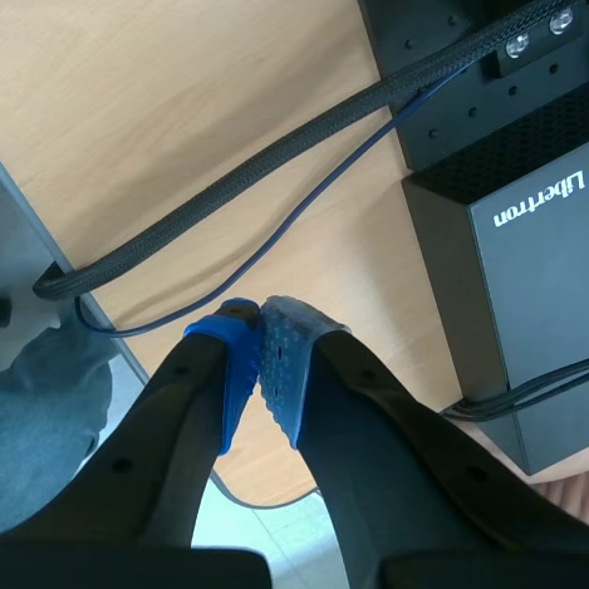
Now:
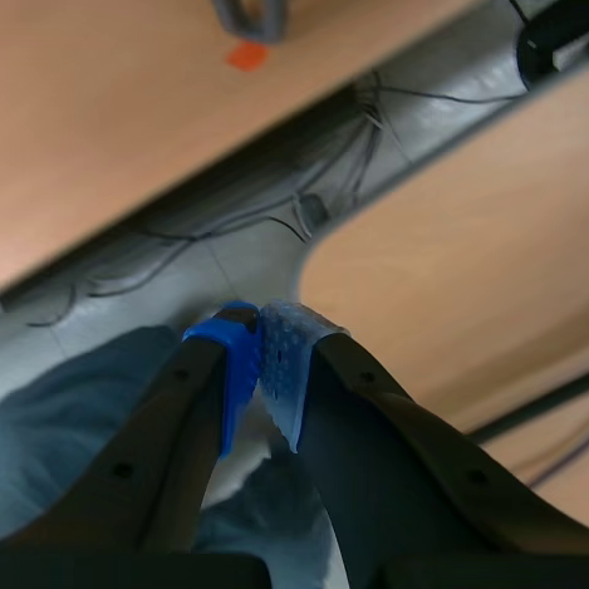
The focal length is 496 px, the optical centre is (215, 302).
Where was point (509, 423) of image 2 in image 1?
[198, 209]
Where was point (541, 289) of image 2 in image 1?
[230, 55]
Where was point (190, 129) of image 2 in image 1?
out of view
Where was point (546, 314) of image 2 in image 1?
[237, 86]
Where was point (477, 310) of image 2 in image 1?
[164, 82]
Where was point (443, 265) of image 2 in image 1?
[119, 21]
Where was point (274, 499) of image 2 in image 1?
[45, 359]
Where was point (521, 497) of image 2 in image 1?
on the gripper
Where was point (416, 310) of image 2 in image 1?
[94, 82]
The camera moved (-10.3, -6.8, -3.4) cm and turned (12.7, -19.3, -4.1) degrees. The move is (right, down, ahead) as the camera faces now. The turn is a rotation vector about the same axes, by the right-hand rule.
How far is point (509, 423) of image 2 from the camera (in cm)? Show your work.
Same point in image 1: (198, 209)
Lens distortion: small
Without the rotation = (198, 209) rotated by (-12.7, 19.3, 4.1) degrees = (372, 324)
Disparity in x = 372 - 509 = -137 px
Pixels from centre = 372 - 215 = 157 px
Depth = (focal length × move right - pixels from centre × move ahead) / disparity = (496 × (-10.3) - 157 × (-3.4)) / (-137) = (-5108.8 - (-533.8)) / (-137) = -4575 / (-137) = 33.4 cm
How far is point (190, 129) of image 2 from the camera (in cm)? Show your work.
Same point in image 1: out of view, so can't triangulate
Estimated depth ≈ 36.6 cm
